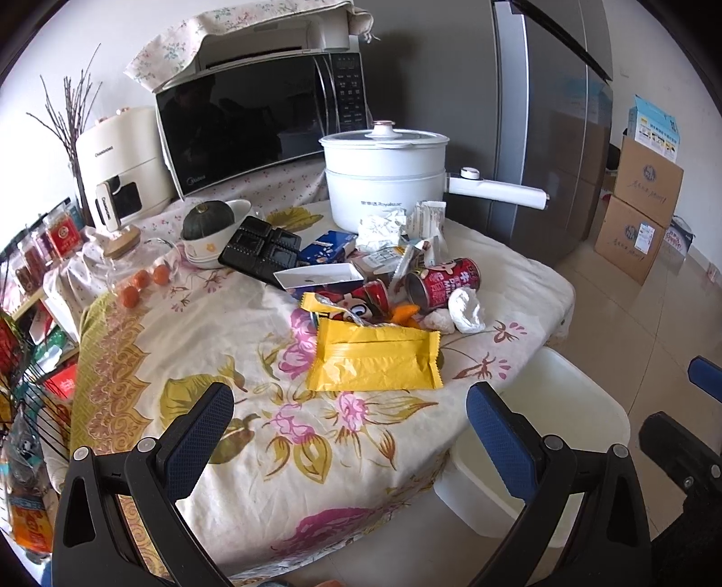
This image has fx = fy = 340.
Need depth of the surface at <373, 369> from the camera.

Approximately 25.9cm

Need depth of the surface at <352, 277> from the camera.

Approximately 31.6cm

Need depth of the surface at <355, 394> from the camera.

Approximately 26.8cm

